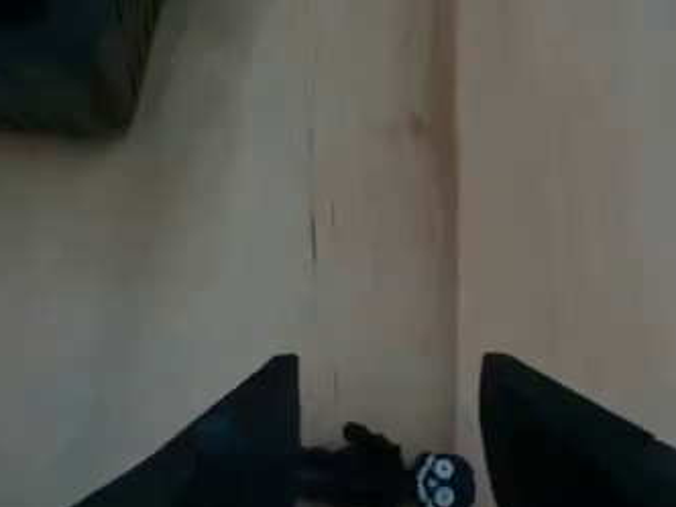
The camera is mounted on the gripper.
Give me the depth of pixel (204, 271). 14.2 centimetres
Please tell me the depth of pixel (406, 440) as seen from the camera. 13.1 centimetres
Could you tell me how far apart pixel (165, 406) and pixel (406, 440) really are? 4.9 centimetres
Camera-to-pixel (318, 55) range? 16.2 centimetres
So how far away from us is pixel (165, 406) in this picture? 13.2 centimetres
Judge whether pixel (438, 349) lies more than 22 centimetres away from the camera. no
